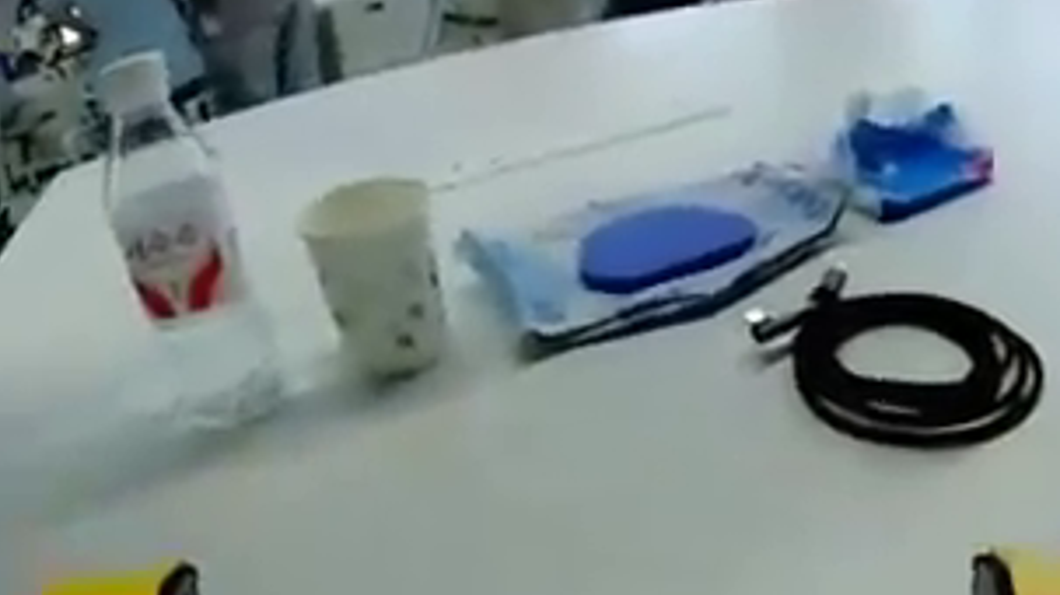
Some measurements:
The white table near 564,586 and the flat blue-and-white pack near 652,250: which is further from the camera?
The flat blue-and-white pack.
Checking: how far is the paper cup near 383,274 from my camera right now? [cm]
32.2 centimeters.
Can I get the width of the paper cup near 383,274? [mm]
55 millimeters.
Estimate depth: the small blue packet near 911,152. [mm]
482 millimeters.
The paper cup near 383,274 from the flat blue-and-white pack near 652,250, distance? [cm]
15.8 centimeters.
